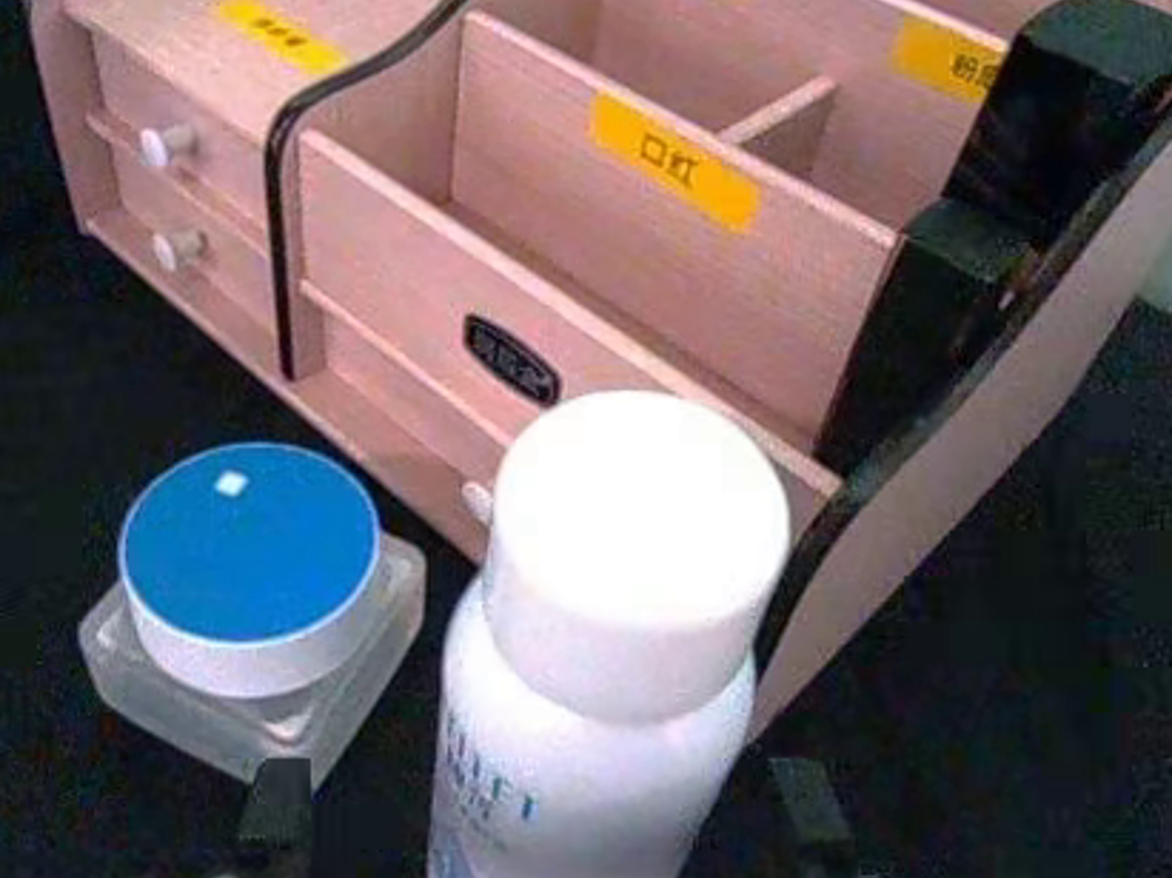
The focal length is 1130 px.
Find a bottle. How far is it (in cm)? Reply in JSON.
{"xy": [597, 659], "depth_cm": 13.0}
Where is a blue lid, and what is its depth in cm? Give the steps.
Pixel: (249, 545)
Endpoints: (121, 544), (377, 544)
Size in the image = 377 - 121 = 256 px
Actual size ≈ 5.3 cm
Distance from the camera = focal length · actual size / size in the image = 1130 · 5.3 / 256 = 23.4 cm
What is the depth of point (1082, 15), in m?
0.22
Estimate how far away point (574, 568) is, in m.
0.13
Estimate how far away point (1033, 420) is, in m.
0.32
